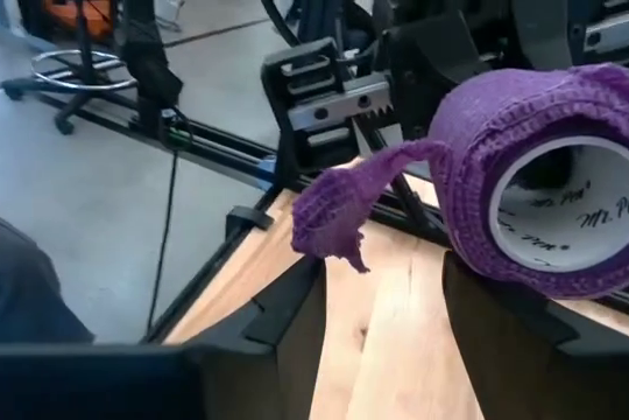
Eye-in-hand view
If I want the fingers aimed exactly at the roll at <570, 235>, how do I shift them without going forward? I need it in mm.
right: 44; up: 17

